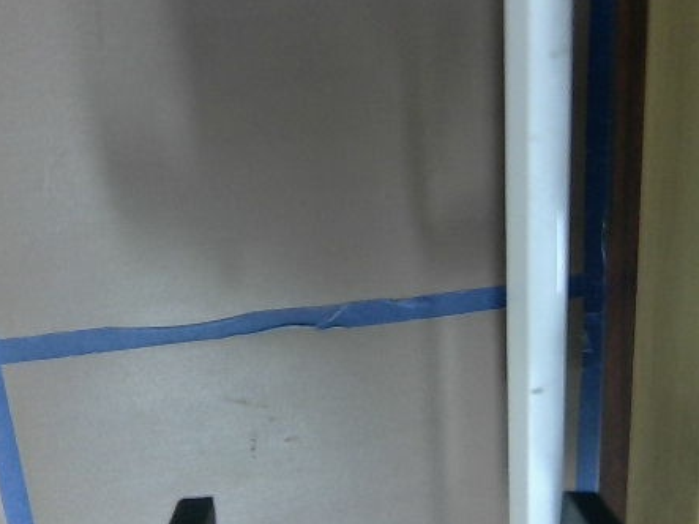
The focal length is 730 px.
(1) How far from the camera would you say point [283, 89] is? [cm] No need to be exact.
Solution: 26 cm.
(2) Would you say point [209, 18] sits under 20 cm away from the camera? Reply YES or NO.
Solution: NO.
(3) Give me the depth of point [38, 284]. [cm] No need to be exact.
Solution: 27 cm.
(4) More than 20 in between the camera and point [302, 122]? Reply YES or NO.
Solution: NO.
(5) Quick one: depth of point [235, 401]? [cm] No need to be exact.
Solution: 29 cm.
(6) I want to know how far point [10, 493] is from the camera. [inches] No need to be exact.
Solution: 11 in.
